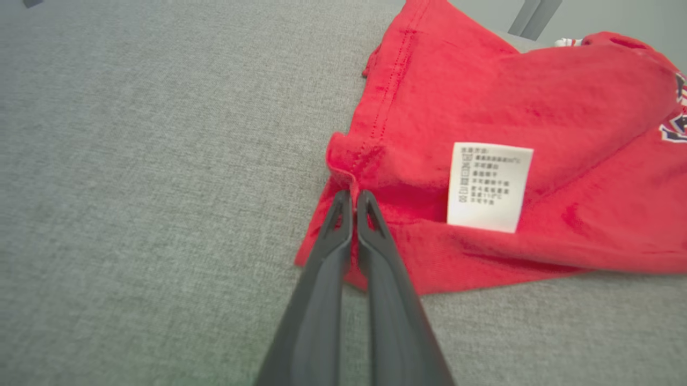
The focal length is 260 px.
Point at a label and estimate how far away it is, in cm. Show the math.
Position in the image: (490, 187)
Endpoints: (482, 228), (494, 143)
Apparent size = √((494 - 482)² + (228 - 143)²) = 86 px
Physical size ≈ 3.3 cm
Distance from the camera = focal length × physical size / apparent size = 260 × 3.3 / 86 = 10.0 cm
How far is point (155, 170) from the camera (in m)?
0.110
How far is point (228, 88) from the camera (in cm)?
14.6
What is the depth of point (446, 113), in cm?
14.7
